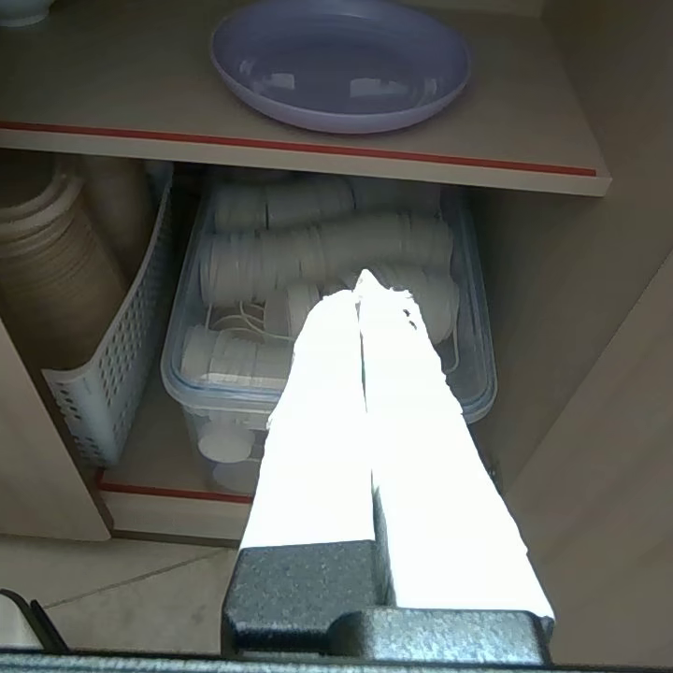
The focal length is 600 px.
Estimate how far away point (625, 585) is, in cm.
37.1
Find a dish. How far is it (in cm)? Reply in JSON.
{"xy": [340, 63], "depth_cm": 48.9}
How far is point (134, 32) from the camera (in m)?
0.50
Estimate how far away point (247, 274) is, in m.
0.63
